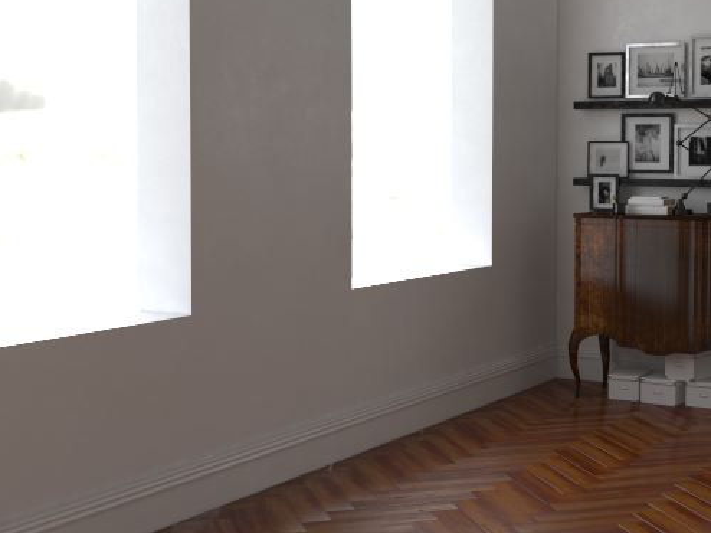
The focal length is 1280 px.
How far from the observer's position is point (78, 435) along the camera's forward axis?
16.9 feet

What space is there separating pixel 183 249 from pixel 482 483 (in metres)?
1.83

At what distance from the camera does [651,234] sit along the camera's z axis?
784 centimetres

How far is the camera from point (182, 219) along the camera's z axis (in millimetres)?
5662

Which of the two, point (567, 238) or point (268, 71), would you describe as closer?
point (268, 71)

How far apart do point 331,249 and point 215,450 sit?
1.25 meters

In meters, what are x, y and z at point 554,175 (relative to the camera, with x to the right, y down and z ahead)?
(1.40, -0.64, 8.89)

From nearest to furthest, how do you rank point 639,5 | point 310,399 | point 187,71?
point 187,71 → point 310,399 → point 639,5

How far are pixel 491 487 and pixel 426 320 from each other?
1.55 metres

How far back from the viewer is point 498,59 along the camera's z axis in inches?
318

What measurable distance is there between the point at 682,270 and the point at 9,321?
9962mm

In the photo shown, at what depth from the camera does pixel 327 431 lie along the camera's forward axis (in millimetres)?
6575

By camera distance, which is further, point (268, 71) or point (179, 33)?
point (268, 71)

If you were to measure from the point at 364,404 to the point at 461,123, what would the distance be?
7.11 ft

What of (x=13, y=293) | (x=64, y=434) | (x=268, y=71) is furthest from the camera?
(x=13, y=293)

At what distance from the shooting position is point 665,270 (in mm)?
7812

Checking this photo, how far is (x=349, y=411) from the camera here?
6770mm

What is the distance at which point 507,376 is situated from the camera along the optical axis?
8.34 m

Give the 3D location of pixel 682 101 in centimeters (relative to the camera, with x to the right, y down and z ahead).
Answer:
(213, -107, 810)

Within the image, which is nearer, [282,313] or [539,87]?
[282,313]

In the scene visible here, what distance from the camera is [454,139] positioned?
8.19 meters

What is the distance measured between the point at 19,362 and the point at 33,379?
4.0 inches

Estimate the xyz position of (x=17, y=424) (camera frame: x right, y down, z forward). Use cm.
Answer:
(-123, 57, 489)
